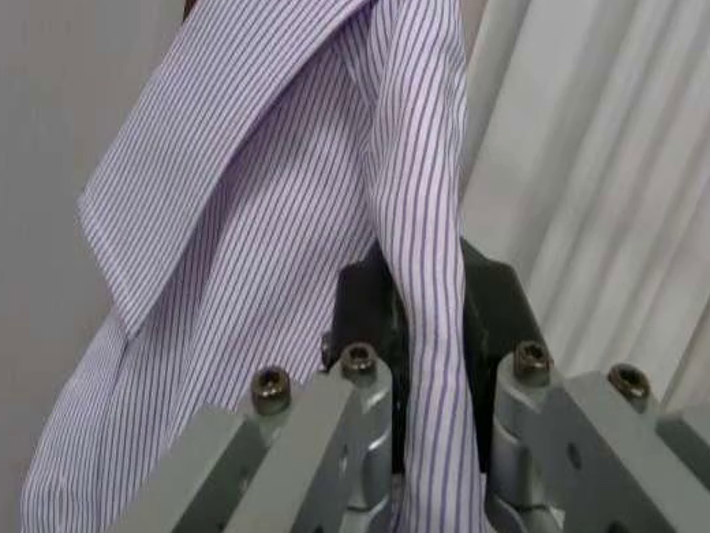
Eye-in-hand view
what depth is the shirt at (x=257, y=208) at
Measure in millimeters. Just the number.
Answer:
148
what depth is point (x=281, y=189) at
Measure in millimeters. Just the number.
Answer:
146
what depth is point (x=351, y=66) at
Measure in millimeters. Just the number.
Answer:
137
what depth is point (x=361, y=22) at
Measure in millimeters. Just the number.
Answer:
132
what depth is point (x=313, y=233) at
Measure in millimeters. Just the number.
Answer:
147
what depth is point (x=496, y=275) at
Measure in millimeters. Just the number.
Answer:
114
